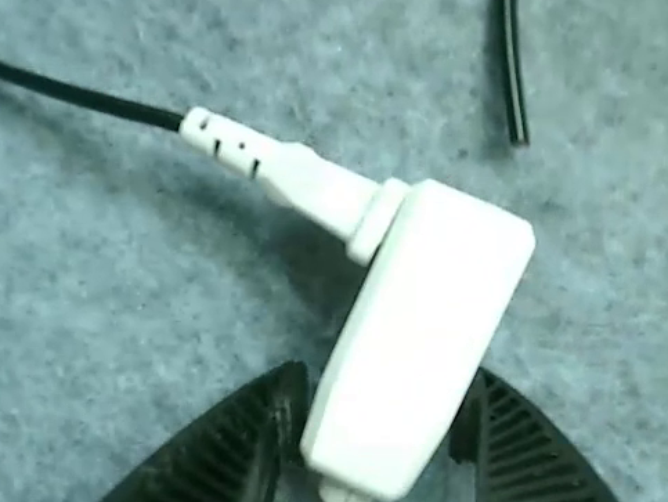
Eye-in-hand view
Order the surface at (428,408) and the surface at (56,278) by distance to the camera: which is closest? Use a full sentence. Measured from the camera, the closer of the surface at (428,408) and the surface at (56,278) is the surface at (428,408).
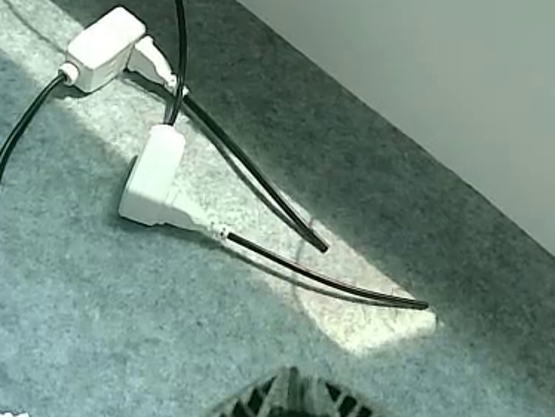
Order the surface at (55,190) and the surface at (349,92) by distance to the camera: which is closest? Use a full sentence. Measured from the camera, the closer of the surface at (55,190) and the surface at (349,92) is the surface at (55,190).
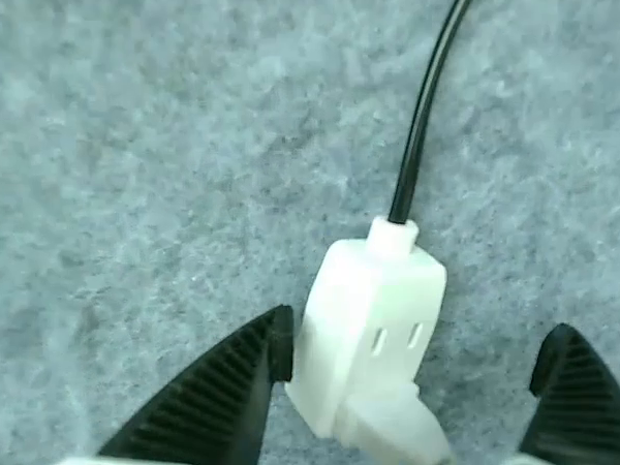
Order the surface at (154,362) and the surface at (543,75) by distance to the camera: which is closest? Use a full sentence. Measured from the camera, the closer of the surface at (154,362) and the surface at (543,75) is the surface at (543,75).
